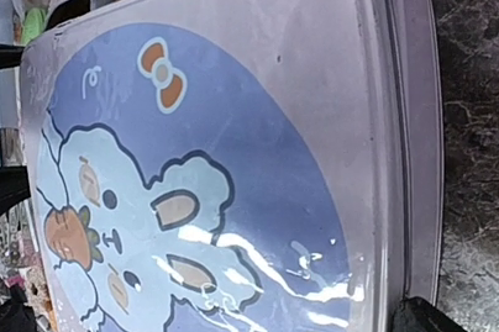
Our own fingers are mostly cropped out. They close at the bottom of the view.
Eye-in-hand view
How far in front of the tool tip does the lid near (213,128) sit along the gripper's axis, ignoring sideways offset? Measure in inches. 1.7 inches
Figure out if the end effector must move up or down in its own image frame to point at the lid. Up
